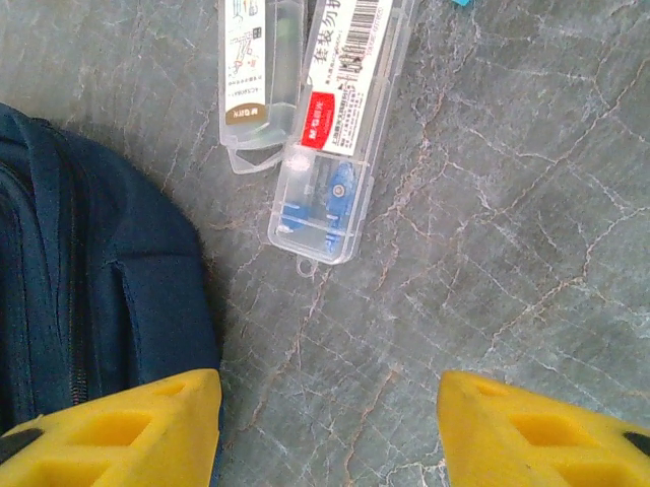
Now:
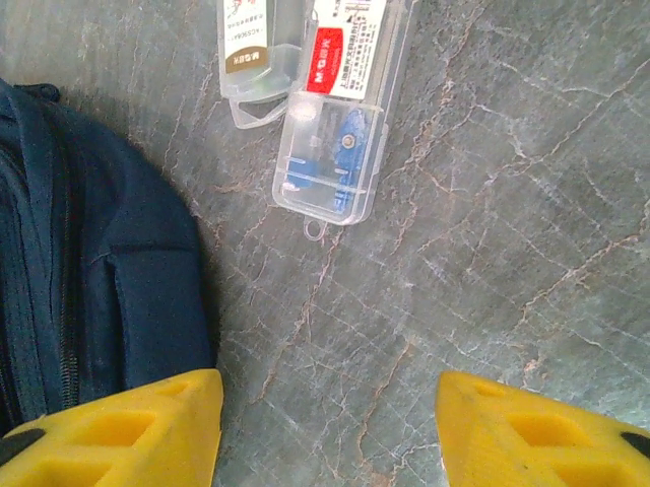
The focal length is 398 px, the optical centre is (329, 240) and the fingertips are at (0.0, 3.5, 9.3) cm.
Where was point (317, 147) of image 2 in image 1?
[310, 194]
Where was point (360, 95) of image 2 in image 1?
[349, 152]
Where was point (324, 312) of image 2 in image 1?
[314, 343]
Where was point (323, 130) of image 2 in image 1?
[315, 179]
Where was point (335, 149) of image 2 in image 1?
[327, 197]
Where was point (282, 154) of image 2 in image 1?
[277, 199]
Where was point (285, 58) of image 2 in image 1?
[282, 115]
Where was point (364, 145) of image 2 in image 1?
[353, 194]
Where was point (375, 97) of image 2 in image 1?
[362, 154]
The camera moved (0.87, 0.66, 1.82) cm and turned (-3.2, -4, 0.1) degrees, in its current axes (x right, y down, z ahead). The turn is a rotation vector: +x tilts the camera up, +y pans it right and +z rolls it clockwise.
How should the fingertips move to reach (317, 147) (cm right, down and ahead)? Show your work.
Same point in image 1: (310, 194)
Lens distortion: small
Without the rotation = (310, 194) rotated by (3.2, 4, -0.1) degrees = (338, 171)
Shift in y = 171 - 147 = 24 px
Pixels from centre = 171 - 240 = -69 px
Depth = (focal length * move down - pixels from centre * move ahead) / shift = (398 * 0.66 - (-69) * 1.82) / 24 = (262.68 - (-125.58)) / 24 = 388.26 / 24 = 16.2 cm
Right of the camera = (x - centre x) * depth / focal length = (317 - 329) * 16.2 / 398 = -0.5 cm
Down from the camera = (y - centre y) * depth / focal length = (147 - 240) * 16.2 / 398 = -3.8 cm
From the fingertips = (right, down, depth) - fingertips = (-0.5, -3.8, 16.2) - (0.0, 3.5, 9.3) = (-0.5, -7.3, 6.9) cm
Between the fingers? no
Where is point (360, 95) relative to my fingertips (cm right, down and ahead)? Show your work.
Same point in image 1: (349, 152)
Lens distortion: small
Without the rotation = (349, 152) rotated by (3.2, 4, -0.1) degrees = (377, 128)
Shift in y = 128 - 95 = 33 px
Pixels from centre = 128 - 240 = -112 px
Depth = (focal length * move down - pixels from centre * move ahead) / shift = (398 * 0.66 - (-112) * 1.82) / 33 = (262.68 - (-203.84)) / 33 = 466.52 / 33 = 14.1 cm
Right of the camera = (x - centre x) * depth / focal length = (360 - 329) * 14.1 / 398 = 1.1 cm
Down from the camera = (y - centre y) * depth / focal length = (95 - 240) * 14.1 / 398 = -5.1 cm
From the fingertips = (right, down, depth) - fingertips = (1.1, -5.1, 14.1) - (0.0, 3.5, 9.3) = (1.1, -8.6, 4.8) cm
Between the fingers? no
